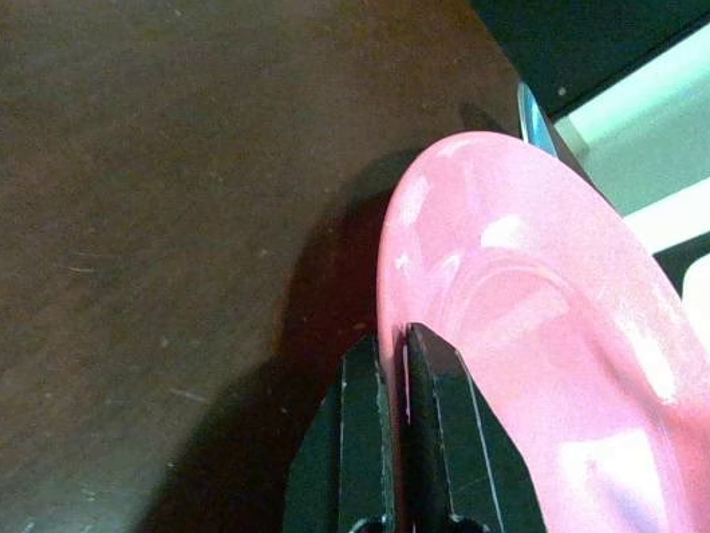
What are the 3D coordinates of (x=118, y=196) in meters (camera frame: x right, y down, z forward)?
(-0.046, -0.014, 0.105)

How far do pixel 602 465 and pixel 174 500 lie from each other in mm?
136

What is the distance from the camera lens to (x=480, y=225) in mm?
167

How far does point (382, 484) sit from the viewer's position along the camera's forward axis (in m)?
0.068

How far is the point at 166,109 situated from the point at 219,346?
0.193ft

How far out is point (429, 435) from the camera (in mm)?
75

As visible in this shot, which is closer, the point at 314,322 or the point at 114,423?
the point at 114,423

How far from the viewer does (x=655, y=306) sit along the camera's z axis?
218 millimetres

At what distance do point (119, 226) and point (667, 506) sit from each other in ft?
0.632

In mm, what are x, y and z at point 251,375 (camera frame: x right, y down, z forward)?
(-20, 21, 104)

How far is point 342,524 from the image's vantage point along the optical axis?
0.064m

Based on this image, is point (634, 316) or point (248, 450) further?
point (634, 316)

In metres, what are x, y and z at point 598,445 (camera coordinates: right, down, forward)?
(0.077, 0.056, 0.172)

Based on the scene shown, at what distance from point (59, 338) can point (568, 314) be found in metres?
0.164

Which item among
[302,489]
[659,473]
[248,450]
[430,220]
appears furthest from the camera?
[659,473]

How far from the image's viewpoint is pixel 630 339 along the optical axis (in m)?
0.214

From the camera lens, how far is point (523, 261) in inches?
7.33

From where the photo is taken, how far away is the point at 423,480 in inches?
2.82

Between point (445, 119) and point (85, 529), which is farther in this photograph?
point (445, 119)

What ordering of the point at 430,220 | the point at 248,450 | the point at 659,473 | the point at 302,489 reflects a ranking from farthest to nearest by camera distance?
the point at 659,473, the point at 430,220, the point at 248,450, the point at 302,489

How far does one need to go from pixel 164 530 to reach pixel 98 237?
5.2 centimetres

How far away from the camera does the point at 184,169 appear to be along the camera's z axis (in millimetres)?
119

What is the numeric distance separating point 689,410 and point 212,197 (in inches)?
7.64
